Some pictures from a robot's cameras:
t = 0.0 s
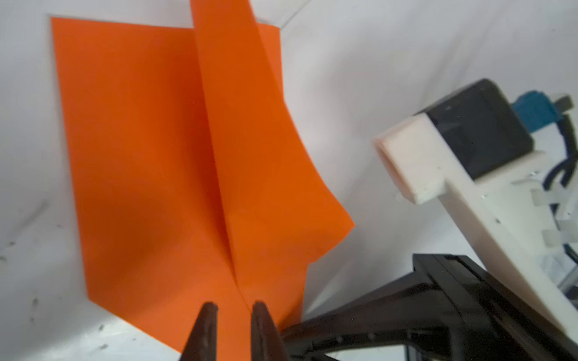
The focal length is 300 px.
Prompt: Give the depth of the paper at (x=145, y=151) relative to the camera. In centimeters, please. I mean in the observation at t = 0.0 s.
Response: Looks like 11.3 centimeters.

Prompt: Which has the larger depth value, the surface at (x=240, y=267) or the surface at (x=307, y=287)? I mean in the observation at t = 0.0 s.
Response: The surface at (x=307, y=287), by depth.

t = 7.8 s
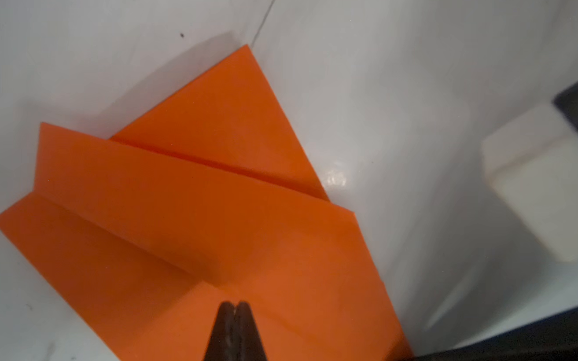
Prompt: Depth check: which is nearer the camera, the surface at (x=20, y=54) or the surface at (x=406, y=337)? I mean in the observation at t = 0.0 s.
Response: The surface at (x=20, y=54) is closer to the camera.

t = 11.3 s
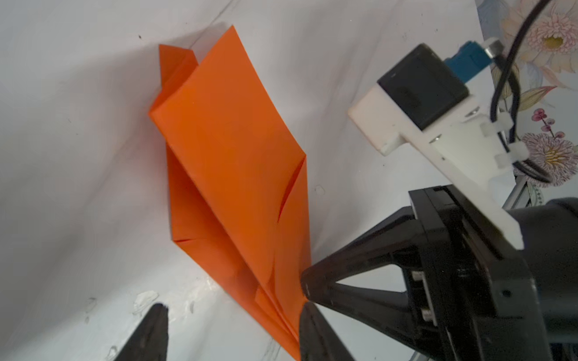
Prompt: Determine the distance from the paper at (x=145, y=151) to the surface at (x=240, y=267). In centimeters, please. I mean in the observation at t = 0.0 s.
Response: About 6.6 centimeters.

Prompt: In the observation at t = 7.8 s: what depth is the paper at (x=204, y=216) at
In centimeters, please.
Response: The camera is 10.4 centimeters from the paper at (x=204, y=216).

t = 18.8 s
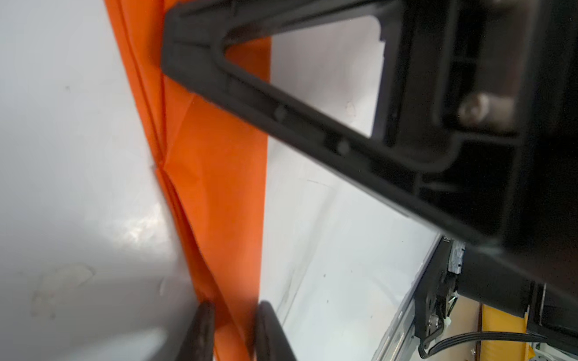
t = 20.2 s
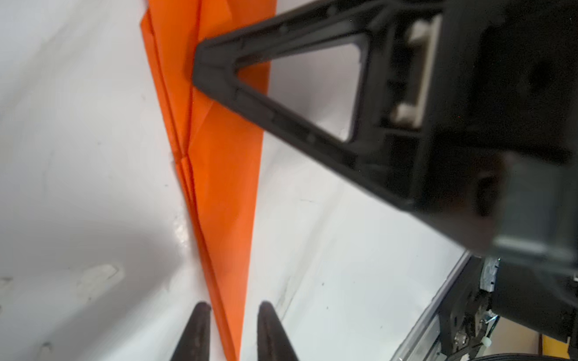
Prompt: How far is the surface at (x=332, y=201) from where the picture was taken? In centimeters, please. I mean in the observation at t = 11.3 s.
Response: Depth: 23.9 centimeters.

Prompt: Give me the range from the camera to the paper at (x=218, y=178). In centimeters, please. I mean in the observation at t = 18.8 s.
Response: That's 9.0 centimeters.

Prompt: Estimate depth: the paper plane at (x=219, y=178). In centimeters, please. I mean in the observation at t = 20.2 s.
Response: Looks like 11.5 centimeters.

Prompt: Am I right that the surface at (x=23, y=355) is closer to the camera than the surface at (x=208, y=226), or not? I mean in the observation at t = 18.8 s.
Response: Yep

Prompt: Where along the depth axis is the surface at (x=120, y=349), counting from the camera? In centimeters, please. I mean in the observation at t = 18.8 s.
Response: The camera is 7.6 centimeters from the surface at (x=120, y=349).

